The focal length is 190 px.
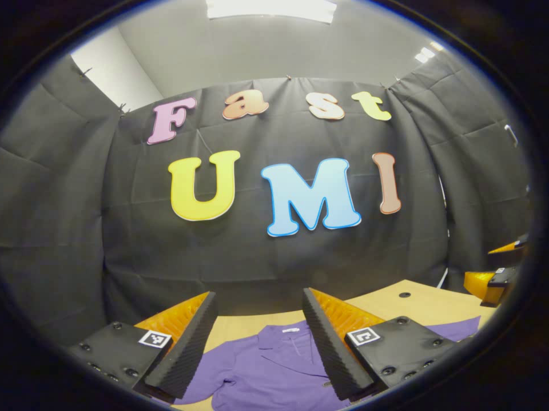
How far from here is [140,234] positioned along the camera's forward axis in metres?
0.706

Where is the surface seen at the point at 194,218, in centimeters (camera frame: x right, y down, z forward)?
(-34.4, 6.3, 73.6)

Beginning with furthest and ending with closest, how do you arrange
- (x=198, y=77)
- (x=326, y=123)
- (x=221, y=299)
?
(x=198, y=77) > (x=326, y=123) > (x=221, y=299)

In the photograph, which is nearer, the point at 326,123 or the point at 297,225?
the point at 297,225

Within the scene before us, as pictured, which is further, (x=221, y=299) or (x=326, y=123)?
(x=326, y=123)

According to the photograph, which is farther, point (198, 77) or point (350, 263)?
point (198, 77)

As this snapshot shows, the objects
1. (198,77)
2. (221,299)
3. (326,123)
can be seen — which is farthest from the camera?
(198,77)

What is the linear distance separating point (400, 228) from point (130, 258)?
1337 mm

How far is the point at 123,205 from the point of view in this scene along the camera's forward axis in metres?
0.735

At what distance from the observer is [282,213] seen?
723 millimetres

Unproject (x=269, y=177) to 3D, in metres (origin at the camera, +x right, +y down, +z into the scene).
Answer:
(-0.020, -0.135, 0.772)

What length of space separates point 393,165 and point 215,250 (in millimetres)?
956

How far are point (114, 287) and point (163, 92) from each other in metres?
3.514

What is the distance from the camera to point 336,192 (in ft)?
2.388

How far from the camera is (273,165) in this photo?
79.4cm

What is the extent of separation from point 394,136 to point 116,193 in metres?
1.607

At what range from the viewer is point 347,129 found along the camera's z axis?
2.666ft

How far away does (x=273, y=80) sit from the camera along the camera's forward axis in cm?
102.2

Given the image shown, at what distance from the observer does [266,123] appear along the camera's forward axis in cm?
88.3

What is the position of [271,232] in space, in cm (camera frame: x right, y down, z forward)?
(-0.9, 12.1, 70.8)

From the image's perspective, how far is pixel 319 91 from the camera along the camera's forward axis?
3.047 feet

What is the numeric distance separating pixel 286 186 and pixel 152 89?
3.302 meters

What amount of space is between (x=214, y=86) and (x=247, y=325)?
1660 millimetres
